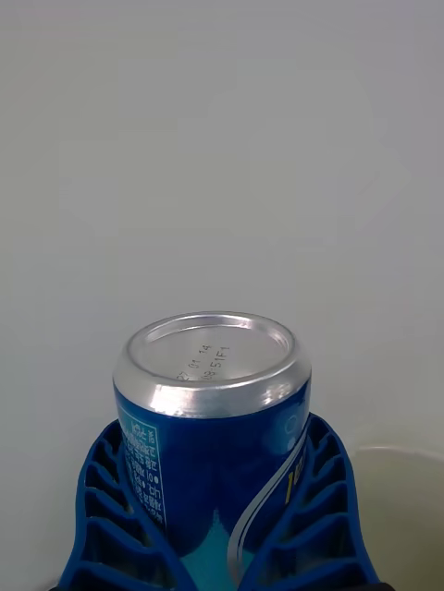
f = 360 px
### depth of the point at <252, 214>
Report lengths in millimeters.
277

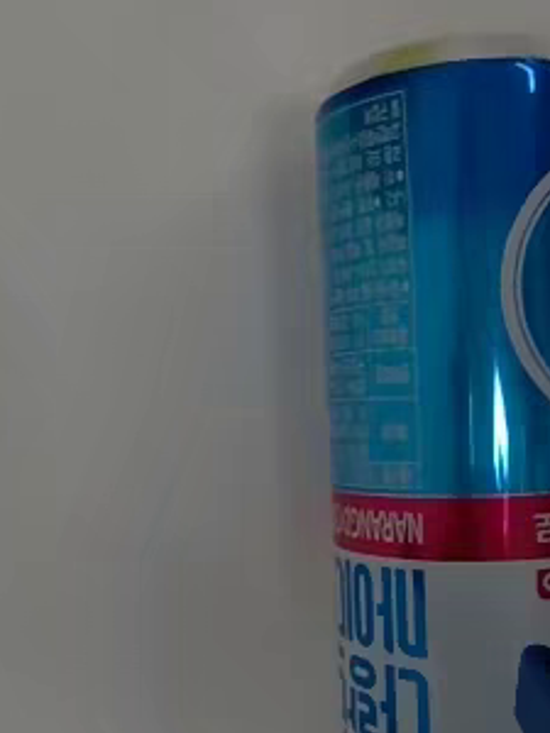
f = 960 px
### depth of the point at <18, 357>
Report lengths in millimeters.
218

